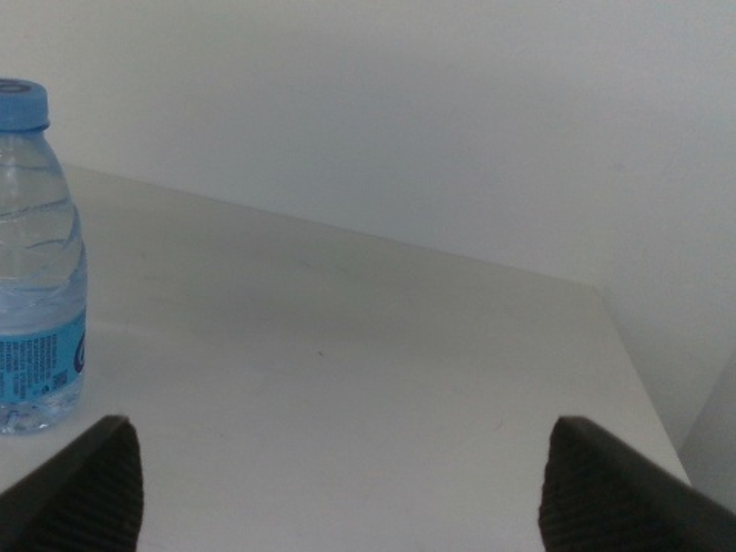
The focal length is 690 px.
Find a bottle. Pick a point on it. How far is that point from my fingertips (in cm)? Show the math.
Where the fingertips would meet: at (350, 460), depth ≈ 11.9 cm
Bottle: at (9, 239), depth ≈ 30.2 cm
Forward = object depth - fingertip depth = 30.2 - 11.9 = 18.3 cm
Right of the fingertips ≈ -13.8 cm
Down from the fingertips ≈ -4.7 cm
Straight-line distance = √(forward² + right² + down²) = √(18.3² + (-13.8)² + (-4.7)²) = 23.4 cm
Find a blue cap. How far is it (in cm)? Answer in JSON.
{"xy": [6, 100], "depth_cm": 28.3}
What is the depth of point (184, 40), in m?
0.602
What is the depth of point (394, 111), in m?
0.607
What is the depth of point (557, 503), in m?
0.113
